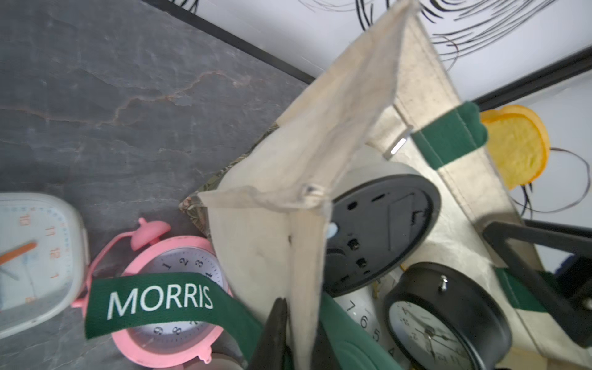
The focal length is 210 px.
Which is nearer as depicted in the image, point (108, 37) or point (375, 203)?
point (375, 203)

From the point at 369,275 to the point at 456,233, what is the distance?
0.095 m

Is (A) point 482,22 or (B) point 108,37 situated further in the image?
(A) point 482,22

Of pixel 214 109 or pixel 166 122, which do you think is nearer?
pixel 166 122

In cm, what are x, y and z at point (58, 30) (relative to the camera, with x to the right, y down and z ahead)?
(-24.1, -15.0, 21.2)

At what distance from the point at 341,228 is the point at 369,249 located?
0.042 meters

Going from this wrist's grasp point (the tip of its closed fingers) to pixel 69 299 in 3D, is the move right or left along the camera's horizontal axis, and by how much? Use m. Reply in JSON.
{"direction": "left", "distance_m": 0.170}

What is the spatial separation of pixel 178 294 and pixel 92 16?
0.297 meters

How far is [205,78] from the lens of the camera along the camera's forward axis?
0.289 meters

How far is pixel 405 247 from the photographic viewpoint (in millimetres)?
168

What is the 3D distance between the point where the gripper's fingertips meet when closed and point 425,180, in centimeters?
9.9

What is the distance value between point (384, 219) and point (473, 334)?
108mm

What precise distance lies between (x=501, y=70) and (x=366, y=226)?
0.550 m

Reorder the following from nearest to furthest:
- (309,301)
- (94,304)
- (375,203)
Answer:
(309,301) < (375,203) < (94,304)

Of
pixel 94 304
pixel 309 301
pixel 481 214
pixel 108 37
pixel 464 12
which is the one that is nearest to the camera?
pixel 309 301

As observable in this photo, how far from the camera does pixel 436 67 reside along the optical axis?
0.128 metres

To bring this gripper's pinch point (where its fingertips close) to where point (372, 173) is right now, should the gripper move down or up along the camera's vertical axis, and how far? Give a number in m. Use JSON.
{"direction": "up", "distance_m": 0.058}

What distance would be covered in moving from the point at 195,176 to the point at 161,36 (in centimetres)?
17.8

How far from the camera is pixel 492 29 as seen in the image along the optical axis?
0.353 meters

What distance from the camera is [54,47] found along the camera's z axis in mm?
207

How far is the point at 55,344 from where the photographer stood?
171 millimetres

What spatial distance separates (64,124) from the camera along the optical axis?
20.0 centimetres

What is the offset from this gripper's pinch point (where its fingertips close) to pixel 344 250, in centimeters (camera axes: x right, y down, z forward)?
(3.4, -1.0, 4.6)

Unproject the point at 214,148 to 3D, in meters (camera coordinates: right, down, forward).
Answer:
(-0.106, -0.048, 0.276)

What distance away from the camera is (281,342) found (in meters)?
0.067

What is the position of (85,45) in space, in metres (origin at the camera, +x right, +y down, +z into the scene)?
(-0.224, -0.143, 0.222)

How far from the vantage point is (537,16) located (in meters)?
0.333
